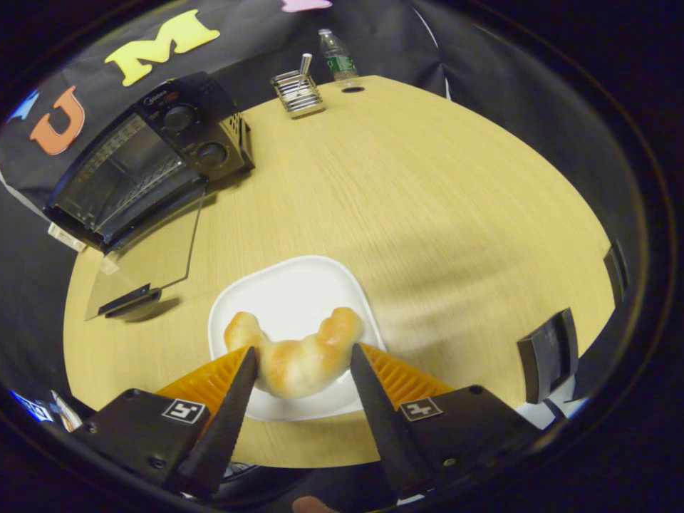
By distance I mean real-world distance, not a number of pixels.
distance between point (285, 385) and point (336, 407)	4.0 centimetres.
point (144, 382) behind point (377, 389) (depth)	5.5 centimetres.
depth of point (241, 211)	24.0 centimetres.
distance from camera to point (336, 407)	12.2 centimetres.
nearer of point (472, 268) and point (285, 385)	Point (285, 385).
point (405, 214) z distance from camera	19.7 centimetres.
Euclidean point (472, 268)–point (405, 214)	7.9 centimetres.
